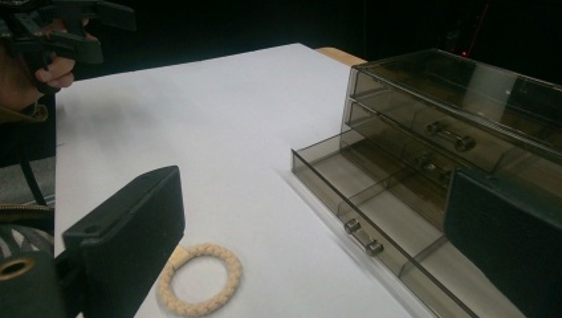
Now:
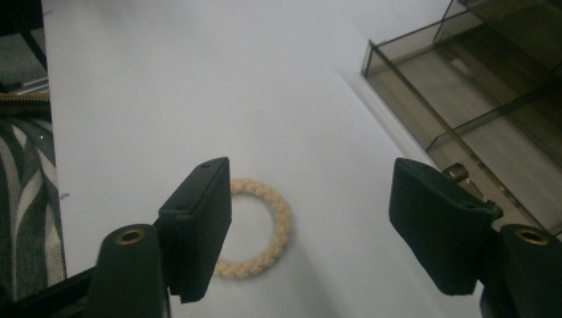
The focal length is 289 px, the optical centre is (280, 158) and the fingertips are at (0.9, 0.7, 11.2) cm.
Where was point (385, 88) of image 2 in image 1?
[309, 180]
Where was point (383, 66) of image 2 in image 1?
[304, 166]
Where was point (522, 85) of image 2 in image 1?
[392, 168]
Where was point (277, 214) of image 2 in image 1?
[229, 265]
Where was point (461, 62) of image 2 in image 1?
[358, 160]
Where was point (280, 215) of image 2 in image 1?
[232, 266]
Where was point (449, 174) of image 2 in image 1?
[348, 225]
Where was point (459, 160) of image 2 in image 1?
[354, 217]
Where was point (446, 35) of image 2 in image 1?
[344, 144]
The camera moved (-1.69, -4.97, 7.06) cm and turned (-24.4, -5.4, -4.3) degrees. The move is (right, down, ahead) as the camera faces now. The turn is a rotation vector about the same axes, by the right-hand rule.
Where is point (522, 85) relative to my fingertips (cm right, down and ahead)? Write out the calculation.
In image 1: (392, 168)
Lens distortion: small
Corrected for the turn = (392, 168) rotated by (24.4, 5.4, 4.3) degrees = (439, 47)
Parallax in x = 439 - 522 = -83 px
Pixels from centre = 439 - 280 = 159 px
Depth = (focal length * move right - pixels from centre * move ahead) / parallax = (289 * (-1.69) - 159 * 7.06) / (-83) = (-488.41 - 1122.54) / (-83) = -1610.95 / (-83) = 19.4 cm
Right of the camera: about 16.4 cm
Down from the camera: about -5.0 cm
Offset = (right, down, depth) - fingertips = (16.4, -5.0, 19.4) - (0.9, 0.7, 11.2) = (15.5, -5.7, 8.2) cm
Is that point where the fingertips would close? no
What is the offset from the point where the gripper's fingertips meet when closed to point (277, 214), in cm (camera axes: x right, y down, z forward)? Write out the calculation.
In image 1: (229, 265)
Lens distortion: small
Corrected for the turn = (229, 265) rotated by (24.4, 5.4, 4.3) degrees = (256, 134)
Parallax in y = 134 - 214 = -80 px
Pixels from centre = 134 - 158 = -24 px
Depth = (focal length * move down - pixels from centre * move ahead) / parallax = (289 * (-4.97) - (-24) * 7.06) / (-80) = (-1436.33 - (-169.44)) / (-80) = -1266.89 / (-80) = 15.8 cm
Right of the camera = (x - centre x) * depth / focal length = (277 - 280) * 15.8 / 289 = -0.2 cm
Down from the camera = (y - centre y) * depth / focal length = (214 - 158) * 15.8 / 289 = 3.1 cm
Offset = (right, down, depth) - fingertips = (-0.2, 3.1, 15.8) - (0.9, 0.7, 11.2) = (-1.1, 2.4, 4.6) cm
Is that point where the fingertips would close? no
